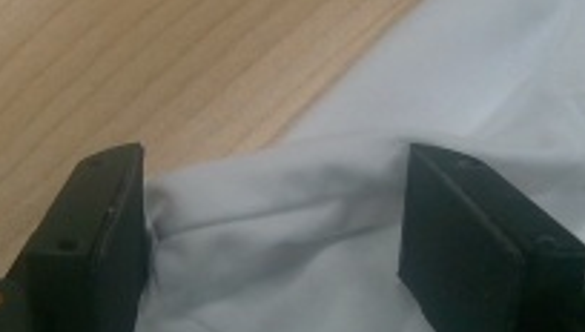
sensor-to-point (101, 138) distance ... 12.3 cm
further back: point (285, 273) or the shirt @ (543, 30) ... the shirt @ (543, 30)
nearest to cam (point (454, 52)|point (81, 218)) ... point (81, 218)
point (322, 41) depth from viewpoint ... 13.6 cm
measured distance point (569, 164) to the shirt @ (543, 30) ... 3.3 cm
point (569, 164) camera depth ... 10.4 cm
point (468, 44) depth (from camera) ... 12.0 cm
